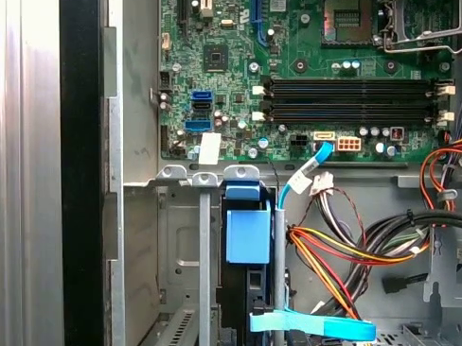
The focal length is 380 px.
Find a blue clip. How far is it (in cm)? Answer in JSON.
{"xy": [345, 329], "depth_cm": 17.4}
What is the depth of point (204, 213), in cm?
18.8
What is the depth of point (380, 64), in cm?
31.0
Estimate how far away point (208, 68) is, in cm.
31.8
